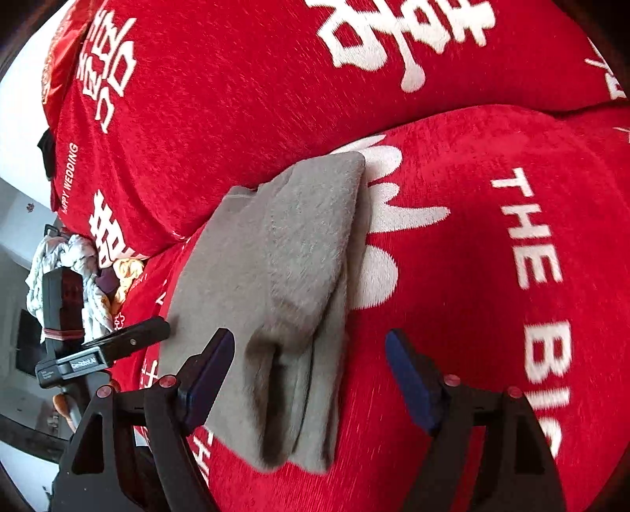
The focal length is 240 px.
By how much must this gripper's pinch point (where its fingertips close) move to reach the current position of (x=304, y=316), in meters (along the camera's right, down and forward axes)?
(-0.004, -0.008, 0.014)

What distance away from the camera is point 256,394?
0.418 feet

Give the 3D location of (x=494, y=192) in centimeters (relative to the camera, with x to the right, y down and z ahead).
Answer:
(13.9, -5.7, 13.7)

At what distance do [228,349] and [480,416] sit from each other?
0.11 meters

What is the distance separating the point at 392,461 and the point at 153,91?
45.3 centimetres

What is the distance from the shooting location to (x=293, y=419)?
0.13m

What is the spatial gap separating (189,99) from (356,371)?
341mm

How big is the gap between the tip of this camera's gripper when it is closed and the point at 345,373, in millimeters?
41

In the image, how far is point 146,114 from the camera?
243 mm

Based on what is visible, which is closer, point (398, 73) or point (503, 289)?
point (503, 289)

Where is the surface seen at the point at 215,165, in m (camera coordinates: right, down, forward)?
(-0.134, -0.148, 0.307)

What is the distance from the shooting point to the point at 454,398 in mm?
60

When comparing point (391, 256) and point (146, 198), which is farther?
point (146, 198)

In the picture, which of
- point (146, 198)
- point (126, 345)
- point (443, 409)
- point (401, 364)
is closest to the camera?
point (443, 409)

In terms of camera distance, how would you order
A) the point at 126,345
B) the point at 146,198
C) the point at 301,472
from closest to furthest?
the point at 301,472 < the point at 126,345 < the point at 146,198

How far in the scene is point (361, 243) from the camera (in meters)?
0.18

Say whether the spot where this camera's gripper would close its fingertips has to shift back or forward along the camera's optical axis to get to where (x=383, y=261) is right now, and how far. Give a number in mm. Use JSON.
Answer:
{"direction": "forward", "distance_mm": 41}

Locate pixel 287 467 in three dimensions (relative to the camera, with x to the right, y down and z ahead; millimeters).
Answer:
(-15, 138, 126)

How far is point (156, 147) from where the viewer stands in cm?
28.7

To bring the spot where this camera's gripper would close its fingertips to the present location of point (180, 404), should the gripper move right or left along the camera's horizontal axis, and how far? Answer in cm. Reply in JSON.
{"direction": "left", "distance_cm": 4.5}

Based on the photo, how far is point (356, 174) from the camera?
181 mm

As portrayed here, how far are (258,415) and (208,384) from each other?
59mm

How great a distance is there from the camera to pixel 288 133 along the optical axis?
255 mm

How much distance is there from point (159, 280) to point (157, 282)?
0.01 meters

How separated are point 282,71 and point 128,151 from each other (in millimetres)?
329

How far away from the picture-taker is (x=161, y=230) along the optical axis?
0.52m

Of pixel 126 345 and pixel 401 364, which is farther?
pixel 126 345
